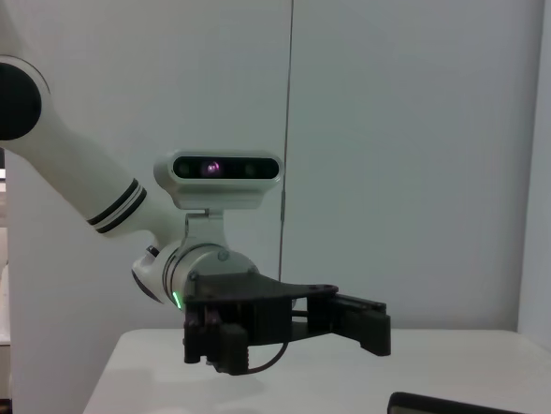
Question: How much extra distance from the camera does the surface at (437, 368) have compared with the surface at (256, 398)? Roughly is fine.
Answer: 10 centimeters.

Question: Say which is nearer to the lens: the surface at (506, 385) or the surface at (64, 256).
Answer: The surface at (506, 385).

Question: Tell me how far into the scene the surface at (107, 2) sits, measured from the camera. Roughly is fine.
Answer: 75 centimeters.

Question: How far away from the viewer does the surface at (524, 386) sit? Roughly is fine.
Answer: 68 centimeters.

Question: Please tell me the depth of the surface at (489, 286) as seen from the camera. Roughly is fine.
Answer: 87 centimeters.

